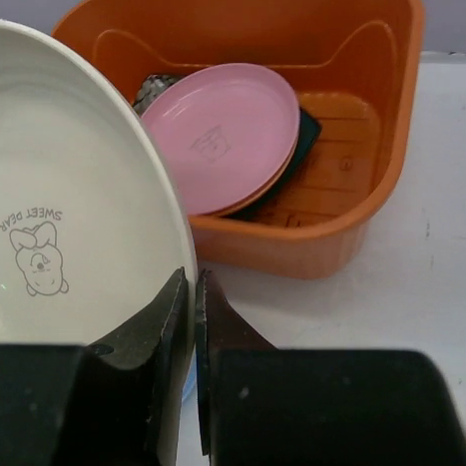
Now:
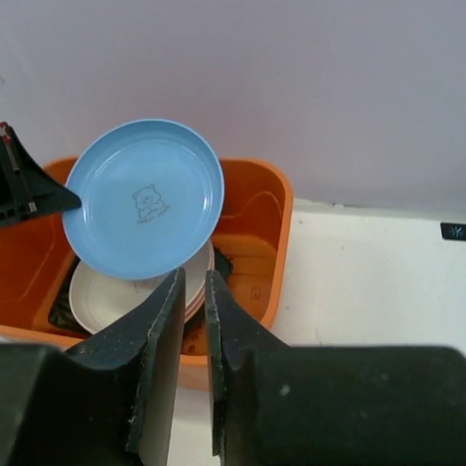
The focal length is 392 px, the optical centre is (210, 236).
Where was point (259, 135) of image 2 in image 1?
out of view
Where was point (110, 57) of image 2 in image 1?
out of view
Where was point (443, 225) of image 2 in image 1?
out of view
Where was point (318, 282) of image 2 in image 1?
[430, 152]
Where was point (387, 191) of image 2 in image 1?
out of view
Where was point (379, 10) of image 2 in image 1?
out of view
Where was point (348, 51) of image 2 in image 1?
out of view
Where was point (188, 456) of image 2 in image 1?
hidden
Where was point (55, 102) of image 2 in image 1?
out of view
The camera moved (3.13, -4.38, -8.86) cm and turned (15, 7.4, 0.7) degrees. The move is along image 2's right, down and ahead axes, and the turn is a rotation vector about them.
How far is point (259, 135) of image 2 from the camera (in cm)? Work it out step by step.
In image 1: out of view, so can't triangulate
Depth: about 59.9 cm
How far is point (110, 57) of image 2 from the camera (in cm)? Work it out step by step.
In image 1: out of view, so can't triangulate
Depth: about 55.2 cm
